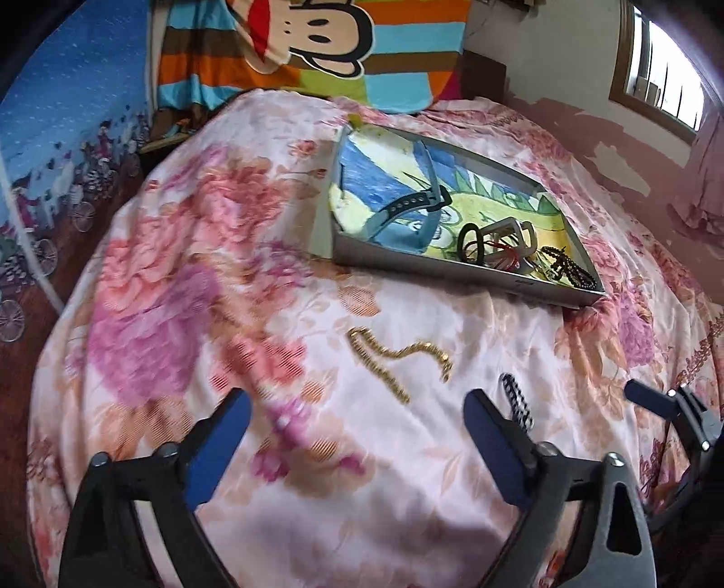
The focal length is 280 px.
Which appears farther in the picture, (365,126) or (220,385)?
(365,126)

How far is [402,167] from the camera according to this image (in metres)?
0.327

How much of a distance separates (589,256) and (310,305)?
0.375 m

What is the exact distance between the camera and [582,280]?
0.863 feet

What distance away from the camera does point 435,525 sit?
11.2 centimetres

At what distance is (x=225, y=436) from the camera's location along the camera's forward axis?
0.079 m

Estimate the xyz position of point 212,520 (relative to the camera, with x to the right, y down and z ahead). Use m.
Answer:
(-0.077, 0.108, 0.102)

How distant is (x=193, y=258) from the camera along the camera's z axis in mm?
196

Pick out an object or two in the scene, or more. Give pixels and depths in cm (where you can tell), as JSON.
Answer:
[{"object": "striped monkey blanket", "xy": [312, 49]}, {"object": "blue watch strap", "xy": [407, 208], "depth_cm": 19.3}, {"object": "gold chain", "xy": [398, 357]}, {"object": "grey tray", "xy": [434, 267], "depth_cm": 21.8}, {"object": "window", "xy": [665, 73]}]

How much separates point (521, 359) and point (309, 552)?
0.716 feet

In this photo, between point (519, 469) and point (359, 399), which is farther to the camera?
point (359, 399)

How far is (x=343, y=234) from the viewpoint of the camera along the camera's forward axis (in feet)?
0.659

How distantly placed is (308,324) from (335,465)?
0.089 meters

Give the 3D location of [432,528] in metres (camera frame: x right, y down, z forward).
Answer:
(0.040, 0.113, 0.111)

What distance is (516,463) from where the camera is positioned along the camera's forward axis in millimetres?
62

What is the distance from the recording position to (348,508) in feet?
0.400

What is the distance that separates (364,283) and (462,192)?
0.225 meters
